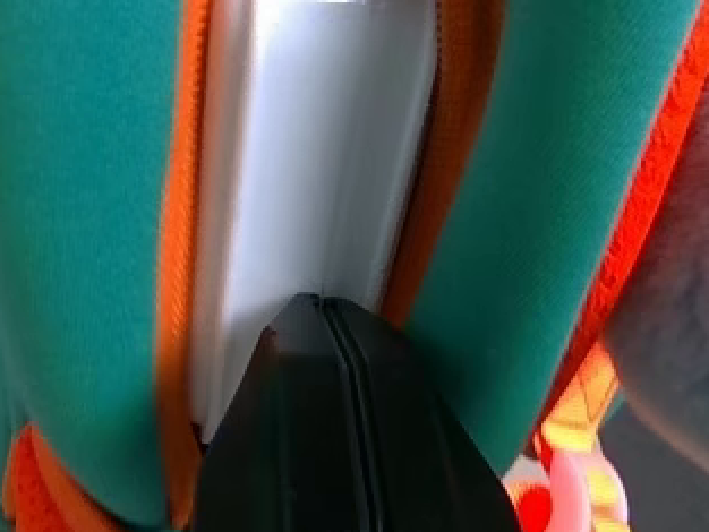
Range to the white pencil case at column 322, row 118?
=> 9.9 cm
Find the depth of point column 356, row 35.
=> 9.5 cm
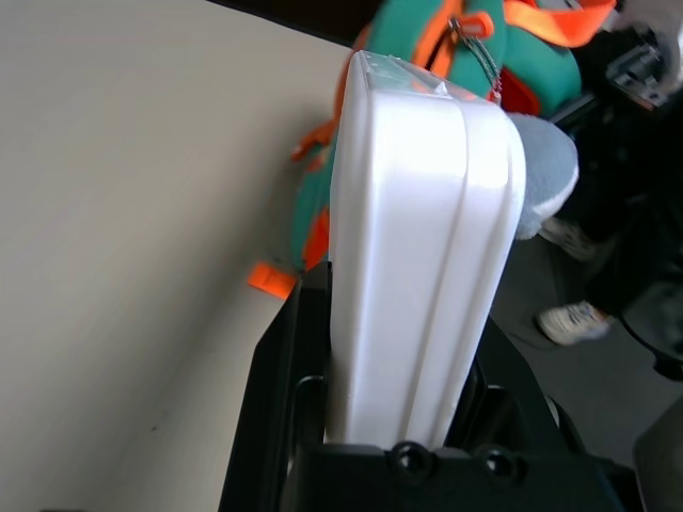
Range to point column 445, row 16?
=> 22.2 cm
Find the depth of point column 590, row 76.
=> 29.7 cm
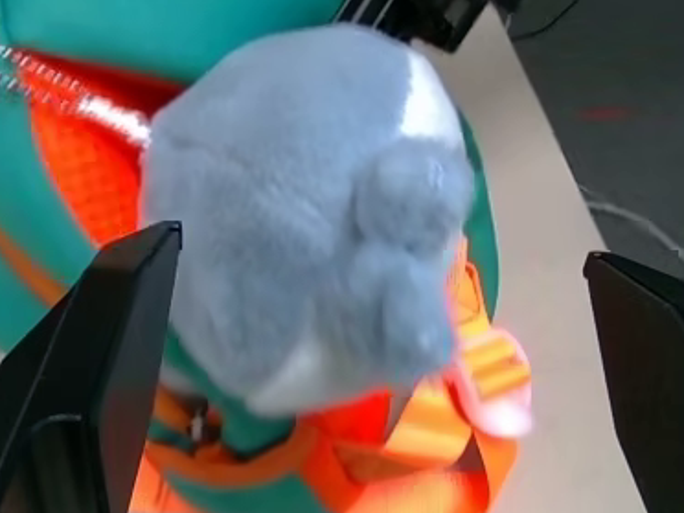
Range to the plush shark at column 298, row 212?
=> 12.1 cm
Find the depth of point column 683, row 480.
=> 9.3 cm
